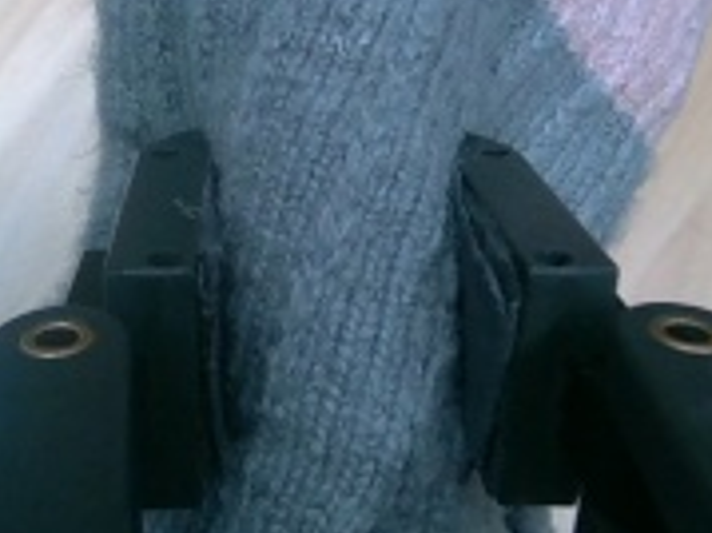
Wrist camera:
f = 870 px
Camera distance of the spot at (694, 415)?

0.067 m.

What's the distance from my viewpoint to the spot at (650, 204)?

0.275 m.

need distance the spot at (694, 415) to the spot at (77, 133)

0.225 m.

